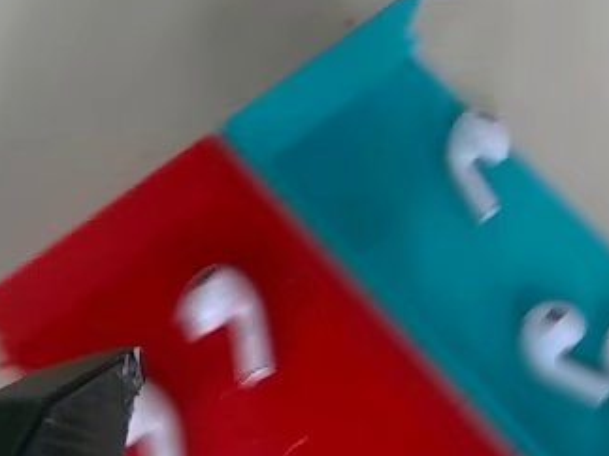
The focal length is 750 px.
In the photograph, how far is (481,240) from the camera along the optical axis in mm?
216

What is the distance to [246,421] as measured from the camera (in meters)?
0.191

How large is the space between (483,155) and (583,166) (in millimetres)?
36

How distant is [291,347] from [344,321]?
0.016 meters

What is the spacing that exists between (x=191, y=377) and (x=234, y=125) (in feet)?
0.216

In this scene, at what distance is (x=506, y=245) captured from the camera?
0.216 m

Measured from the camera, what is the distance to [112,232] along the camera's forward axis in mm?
190

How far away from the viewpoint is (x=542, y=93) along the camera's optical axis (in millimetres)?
241

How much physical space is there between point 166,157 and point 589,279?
128mm

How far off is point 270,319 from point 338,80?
7.0 cm

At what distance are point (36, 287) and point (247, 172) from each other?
0.061 metres

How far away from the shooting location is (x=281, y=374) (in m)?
0.196

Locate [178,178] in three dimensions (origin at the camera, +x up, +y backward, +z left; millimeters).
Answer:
(12, -191, 31)

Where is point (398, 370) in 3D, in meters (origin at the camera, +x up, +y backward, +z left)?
(-0.037, -0.193, -0.025)

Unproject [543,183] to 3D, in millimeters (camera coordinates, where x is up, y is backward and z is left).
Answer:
(13, -225, -73)

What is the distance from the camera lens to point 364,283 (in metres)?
0.208

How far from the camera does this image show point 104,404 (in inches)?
3.56

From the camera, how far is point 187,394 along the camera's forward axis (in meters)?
0.193
